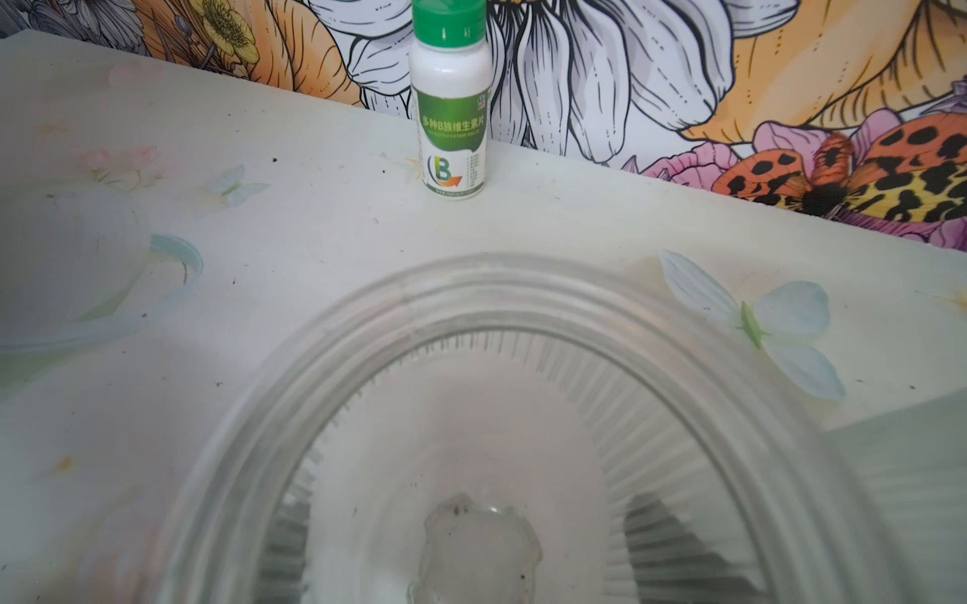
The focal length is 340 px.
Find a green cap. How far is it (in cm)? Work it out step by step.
Location: (448, 21)
Opposite edges: (413, 24), (485, 24)
Span in the image = 485 − 413 = 72 px
Actual span ≈ 3.8 cm
Distance = focal length × actual span / span in the image = 340 × 3.8 / 72 = 17.9 cm
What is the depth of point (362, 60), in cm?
29.1
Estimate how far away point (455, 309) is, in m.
0.209
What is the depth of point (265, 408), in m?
0.178
